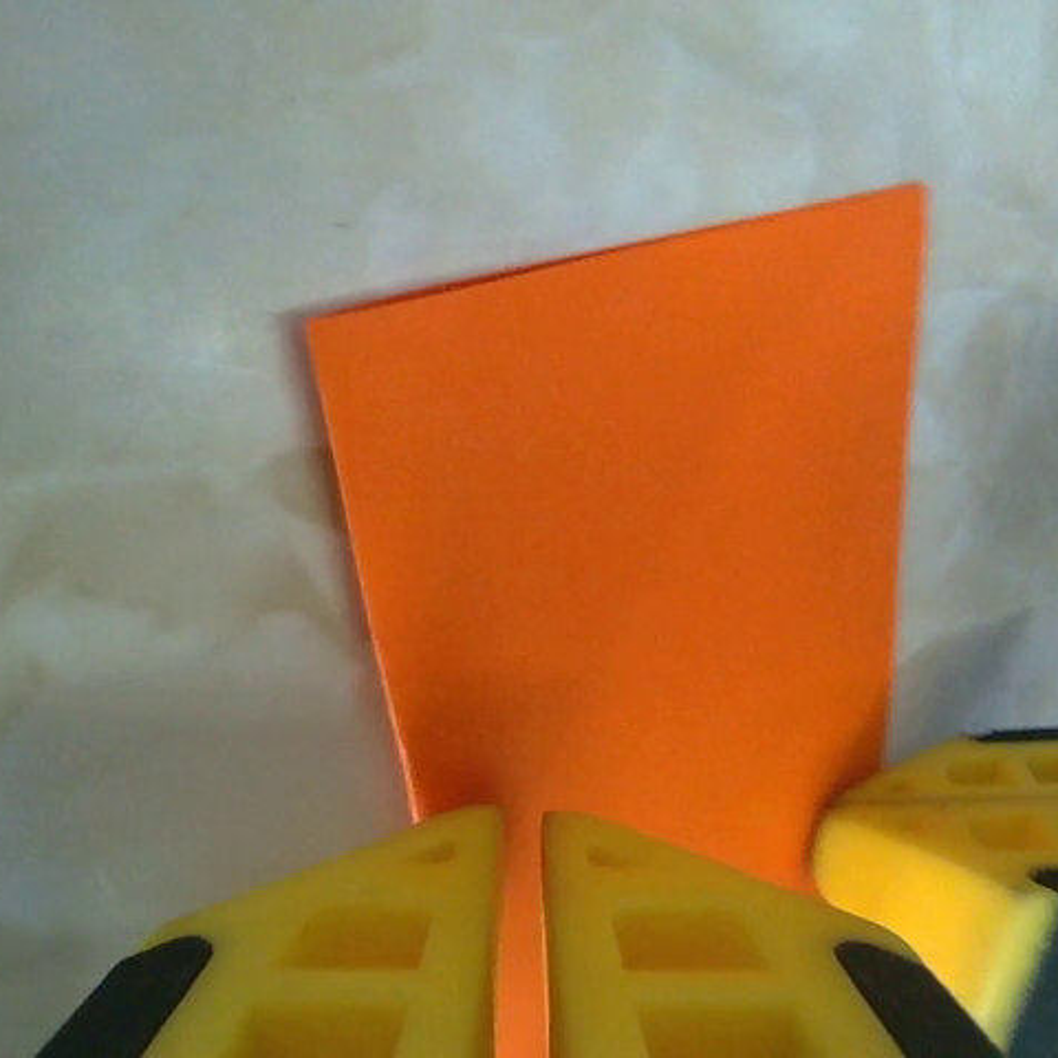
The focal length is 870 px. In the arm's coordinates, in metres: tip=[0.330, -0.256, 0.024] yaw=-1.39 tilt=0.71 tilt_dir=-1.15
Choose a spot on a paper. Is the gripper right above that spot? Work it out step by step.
Paper: at (631, 549)
Going straight down, the gripper lands at: (477, 816)
Gap right in the picture: about 0.022 m
Gap up in the picture: about 0.028 m
Picture right, in the arm's axes = (cos(yaw), sin(yaw)) = (cos(-1.39), sin(-1.39)) = (0.180, -0.984)
Picture up, in the arm's axes = (-sin(yaw), cos(yaw)) = (0.984, 0.180)
Move = gap right * picture right + gap up * picture up = 0.022 * (0.180, -0.984) + 0.028 * (0.984, 0.180) = (0.032, -0.017) m
New position = tip + move = (0.330, -0.256) + (0.032, -0.017) = (0.362, -0.273) m
Distance to move = sqrt(0.032^2 + (-0.017)^2) = 0.036 m
Lined up (within 0.02 m)? 0.036 >= 0.02, so no
